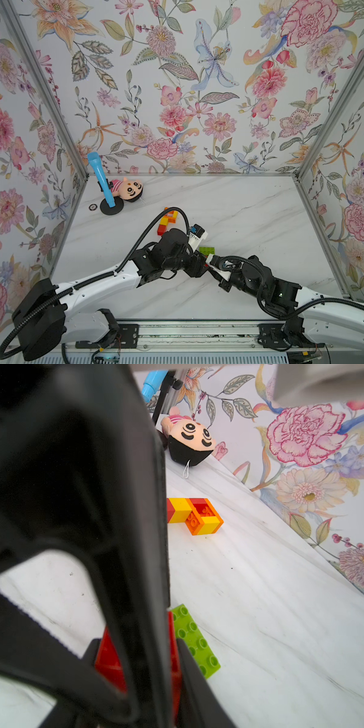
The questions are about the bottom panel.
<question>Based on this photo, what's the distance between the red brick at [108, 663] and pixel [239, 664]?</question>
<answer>Around 25.2 cm.</answer>
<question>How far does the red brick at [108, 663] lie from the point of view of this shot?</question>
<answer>Around 8.0 cm.</answer>
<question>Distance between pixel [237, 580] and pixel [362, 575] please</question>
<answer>Around 35.6 cm.</answer>
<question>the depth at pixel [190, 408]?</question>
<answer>Around 73.4 cm.</answer>
